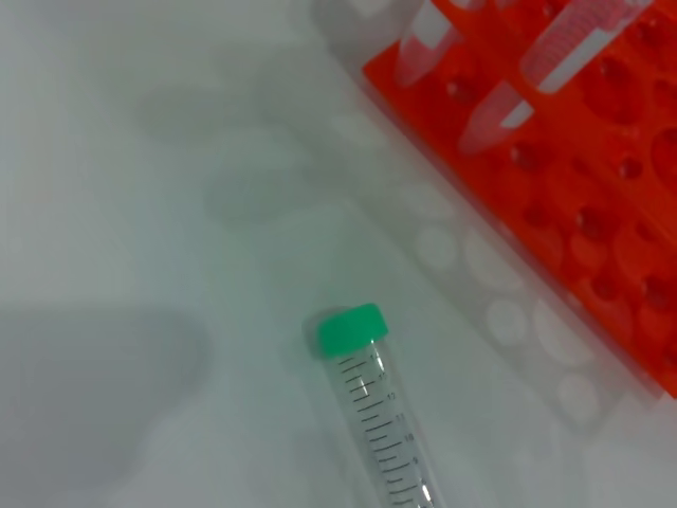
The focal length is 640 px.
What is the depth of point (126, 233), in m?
0.187
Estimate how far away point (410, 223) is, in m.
0.222
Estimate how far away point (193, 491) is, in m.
0.170
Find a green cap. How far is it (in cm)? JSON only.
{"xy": [351, 328], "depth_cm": 18.5}
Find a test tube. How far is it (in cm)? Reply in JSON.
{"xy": [588, 25], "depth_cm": 16.9}
